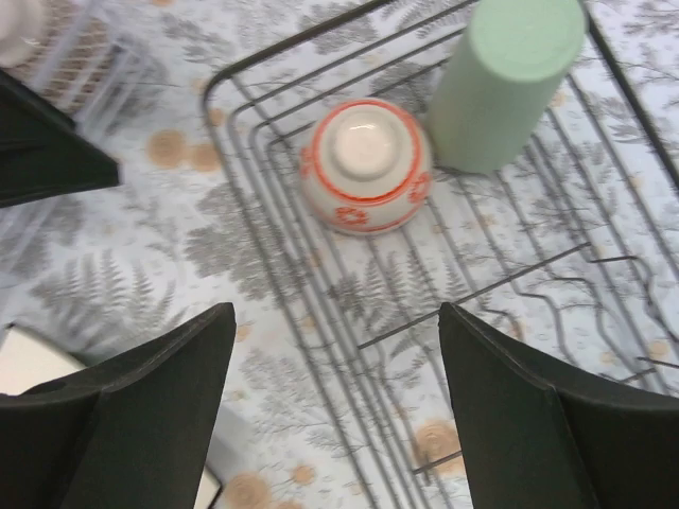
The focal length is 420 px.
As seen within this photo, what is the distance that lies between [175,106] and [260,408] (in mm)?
295

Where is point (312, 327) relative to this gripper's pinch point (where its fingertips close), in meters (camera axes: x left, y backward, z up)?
(0.023, -0.222, -0.041)

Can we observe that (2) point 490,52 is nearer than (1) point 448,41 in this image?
Yes

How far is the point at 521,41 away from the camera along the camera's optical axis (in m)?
0.22

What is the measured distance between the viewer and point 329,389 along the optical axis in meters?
0.37

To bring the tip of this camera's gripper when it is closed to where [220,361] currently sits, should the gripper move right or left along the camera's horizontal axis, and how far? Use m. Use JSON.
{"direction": "left", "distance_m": 0.037}

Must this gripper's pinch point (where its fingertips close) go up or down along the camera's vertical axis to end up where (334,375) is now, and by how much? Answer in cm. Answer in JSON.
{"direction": "down", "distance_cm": 8.4}

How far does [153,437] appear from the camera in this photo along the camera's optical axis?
0.09 meters

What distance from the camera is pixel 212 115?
0.40 m

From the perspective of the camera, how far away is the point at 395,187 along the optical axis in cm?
30.4

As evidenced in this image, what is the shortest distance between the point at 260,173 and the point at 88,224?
175 millimetres

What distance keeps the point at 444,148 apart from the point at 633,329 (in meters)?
0.22

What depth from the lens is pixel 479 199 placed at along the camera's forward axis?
0.37 metres

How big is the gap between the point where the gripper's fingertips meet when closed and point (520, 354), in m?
0.07

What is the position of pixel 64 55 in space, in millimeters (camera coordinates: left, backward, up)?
(214, -320, 158)

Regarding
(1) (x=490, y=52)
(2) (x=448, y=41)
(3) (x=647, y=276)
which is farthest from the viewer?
(2) (x=448, y=41)

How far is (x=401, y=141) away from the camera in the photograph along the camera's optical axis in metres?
0.30

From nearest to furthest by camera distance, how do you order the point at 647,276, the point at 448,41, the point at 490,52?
1. the point at 490,52
2. the point at 647,276
3. the point at 448,41

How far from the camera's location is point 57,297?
1.294 feet

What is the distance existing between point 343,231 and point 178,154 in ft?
0.59

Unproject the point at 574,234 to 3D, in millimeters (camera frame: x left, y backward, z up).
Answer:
(-203, -357, 21)

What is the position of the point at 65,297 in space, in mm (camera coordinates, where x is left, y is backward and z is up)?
(262, -394, -37)

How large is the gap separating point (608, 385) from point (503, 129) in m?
0.22

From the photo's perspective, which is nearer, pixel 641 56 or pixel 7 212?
pixel 641 56

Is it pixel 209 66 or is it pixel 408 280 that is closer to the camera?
pixel 408 280

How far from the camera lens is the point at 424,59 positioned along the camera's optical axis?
38.1cm

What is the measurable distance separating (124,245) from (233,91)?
17.9 cm
